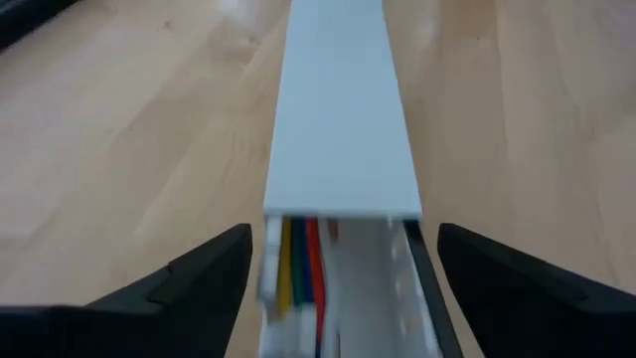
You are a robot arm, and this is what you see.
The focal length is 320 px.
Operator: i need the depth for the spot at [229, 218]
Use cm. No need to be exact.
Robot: 15 cm
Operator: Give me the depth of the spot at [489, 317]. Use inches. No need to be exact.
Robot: 3 in
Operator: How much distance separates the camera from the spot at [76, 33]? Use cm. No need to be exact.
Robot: 24 cm
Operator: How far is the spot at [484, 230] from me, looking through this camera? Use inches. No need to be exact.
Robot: 6 in
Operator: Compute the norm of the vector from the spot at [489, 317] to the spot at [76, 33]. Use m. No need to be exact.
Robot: 0.31 m
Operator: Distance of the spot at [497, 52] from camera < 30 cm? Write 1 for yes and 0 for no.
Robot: 1
